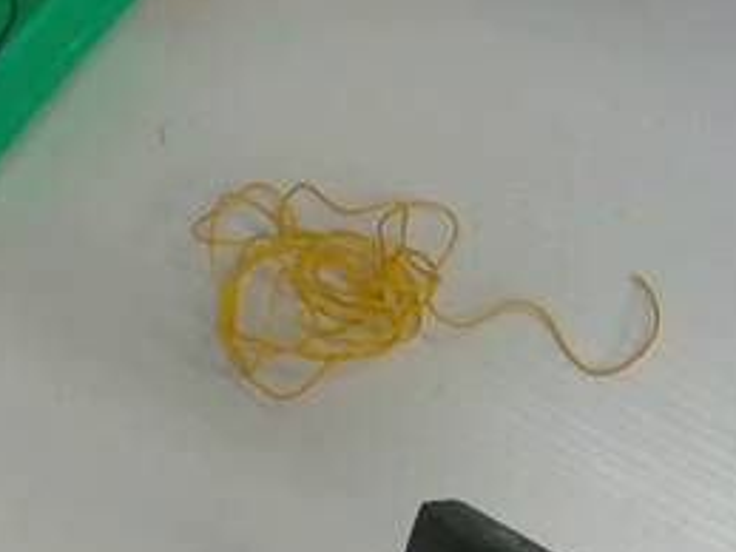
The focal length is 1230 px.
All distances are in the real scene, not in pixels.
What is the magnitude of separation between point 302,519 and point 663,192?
195 mm

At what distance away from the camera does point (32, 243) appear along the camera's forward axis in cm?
51.9

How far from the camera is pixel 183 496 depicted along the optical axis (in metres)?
0.49

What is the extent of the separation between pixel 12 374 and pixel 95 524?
0.07m

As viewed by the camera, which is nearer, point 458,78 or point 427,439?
point 427,439

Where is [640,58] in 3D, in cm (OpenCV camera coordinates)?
(10.7, -8.8, 55.3)

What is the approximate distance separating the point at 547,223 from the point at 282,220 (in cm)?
10.6

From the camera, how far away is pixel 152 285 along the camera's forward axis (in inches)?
20.30

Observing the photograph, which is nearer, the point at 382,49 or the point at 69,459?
the point at 69,459

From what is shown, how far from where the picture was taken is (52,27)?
50.3cm

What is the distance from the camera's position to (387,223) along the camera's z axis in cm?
52.8

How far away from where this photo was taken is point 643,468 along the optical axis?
0.50m

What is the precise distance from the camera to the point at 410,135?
540 mm

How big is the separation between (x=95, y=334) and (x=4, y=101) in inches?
4.11

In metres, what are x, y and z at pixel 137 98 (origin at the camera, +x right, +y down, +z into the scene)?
(-0.102, -0.079, 0.541)

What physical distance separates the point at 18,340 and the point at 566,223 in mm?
230

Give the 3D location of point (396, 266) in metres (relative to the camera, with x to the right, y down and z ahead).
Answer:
(0.009, -0.004, 0.522)

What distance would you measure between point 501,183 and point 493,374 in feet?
0.26

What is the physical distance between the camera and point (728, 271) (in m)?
0.53

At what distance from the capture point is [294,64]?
1.796ft
